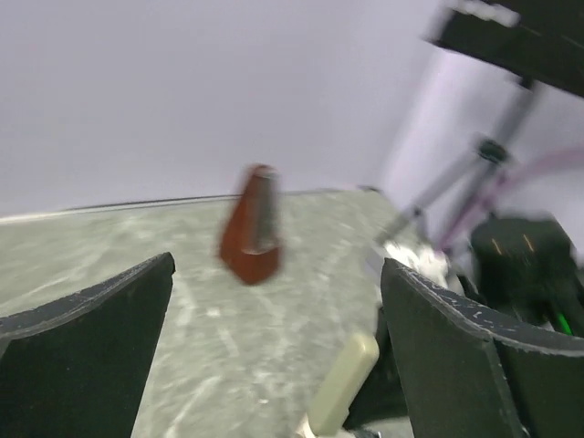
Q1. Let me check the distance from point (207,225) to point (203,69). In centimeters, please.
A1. A string stretched from point (207,225) to point (203,69) would measure 30.4 centimeters.

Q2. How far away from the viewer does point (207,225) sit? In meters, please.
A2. Along the camera's viewing axis, point (207,225) is 0.747 meters out.

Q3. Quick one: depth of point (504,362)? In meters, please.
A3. Point (504,362) is at a depth of 0.064 meters.

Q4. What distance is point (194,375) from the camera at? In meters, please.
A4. The range from the camera to point (194,375) is 0.485 meters.

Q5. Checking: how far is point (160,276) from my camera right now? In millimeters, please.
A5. Relative to the camera, point (160,276) sits at a depth of 134 millimeters.

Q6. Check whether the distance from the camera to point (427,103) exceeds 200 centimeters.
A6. no

